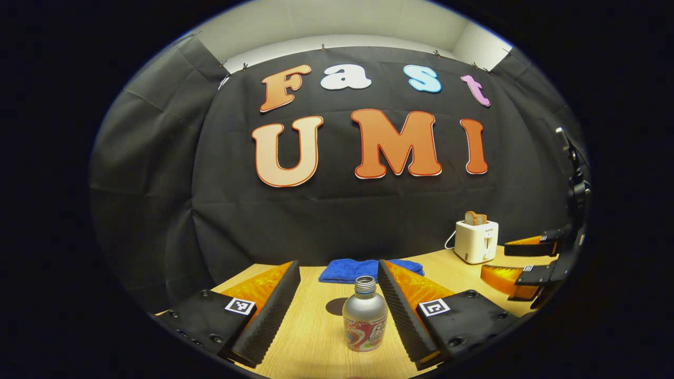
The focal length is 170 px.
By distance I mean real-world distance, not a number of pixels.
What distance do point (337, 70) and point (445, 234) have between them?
3.071 ft

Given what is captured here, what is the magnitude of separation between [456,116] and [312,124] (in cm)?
64.2

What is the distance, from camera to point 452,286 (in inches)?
12.09

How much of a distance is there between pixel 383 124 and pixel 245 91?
2.215ft

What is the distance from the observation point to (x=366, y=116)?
55.8 centimetres

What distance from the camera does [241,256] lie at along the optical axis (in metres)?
0.565

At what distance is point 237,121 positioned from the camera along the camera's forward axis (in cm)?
57.5

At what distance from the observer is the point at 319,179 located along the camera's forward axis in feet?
1.833

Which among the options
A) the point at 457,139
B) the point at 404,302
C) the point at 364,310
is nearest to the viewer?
the point at 404,302

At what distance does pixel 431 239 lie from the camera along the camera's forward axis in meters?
0.583

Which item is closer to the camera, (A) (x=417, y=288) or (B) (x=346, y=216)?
(A) (x=417, y=288)

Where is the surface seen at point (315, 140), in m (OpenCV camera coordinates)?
(-0.073, -0.201, 0.557)

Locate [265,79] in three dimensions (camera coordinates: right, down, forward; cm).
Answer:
(-33.9, -60.5, 57.9)

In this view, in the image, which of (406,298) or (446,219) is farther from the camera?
(446,219)

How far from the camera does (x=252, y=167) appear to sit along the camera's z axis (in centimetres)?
56.4

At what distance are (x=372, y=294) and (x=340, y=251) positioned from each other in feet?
1.365

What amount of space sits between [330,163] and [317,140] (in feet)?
0.351

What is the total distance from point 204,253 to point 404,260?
2.735 ft

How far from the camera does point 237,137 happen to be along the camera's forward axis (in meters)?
0.568

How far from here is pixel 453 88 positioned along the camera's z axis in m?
0.540

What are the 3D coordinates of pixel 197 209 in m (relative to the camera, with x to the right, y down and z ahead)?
(-0.605, 0.089, 0.541)

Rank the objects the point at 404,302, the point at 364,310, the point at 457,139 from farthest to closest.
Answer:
the point at 457,139 → the point at 364,310 → the point at 404,302

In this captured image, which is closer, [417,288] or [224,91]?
[417,288]
